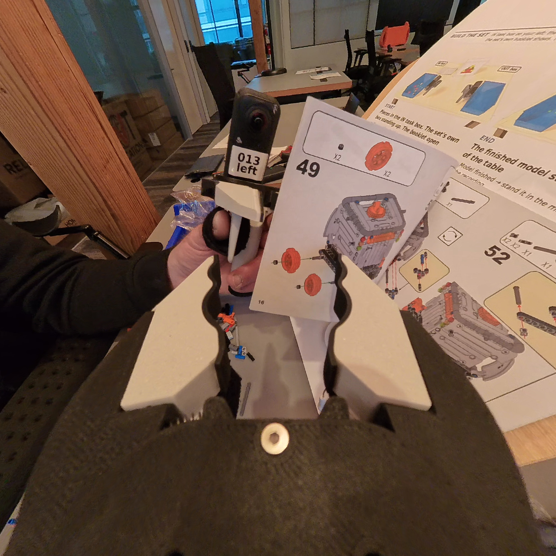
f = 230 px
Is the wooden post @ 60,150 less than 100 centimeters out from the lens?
Yes
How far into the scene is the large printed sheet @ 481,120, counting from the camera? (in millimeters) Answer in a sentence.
The large printed sheet @ 481,120 has a depth from the camera of 181 millimeters.
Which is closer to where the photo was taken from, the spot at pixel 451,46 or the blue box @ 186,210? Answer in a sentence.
Of the spot at pixel 451,46 and the blue box @ 186,210, nearest the camera position is the spot at pixel 451,46.
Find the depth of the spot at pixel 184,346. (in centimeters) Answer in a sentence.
Seen from the camera, the spot at pixel 184,346 lies at a depth of 7.4 centimeters.
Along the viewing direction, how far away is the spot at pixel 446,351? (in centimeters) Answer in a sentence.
Along the camera's viewing axis, the spot at pixel 446,351 is 15.2 centimeters out.
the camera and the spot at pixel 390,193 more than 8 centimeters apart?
Yes
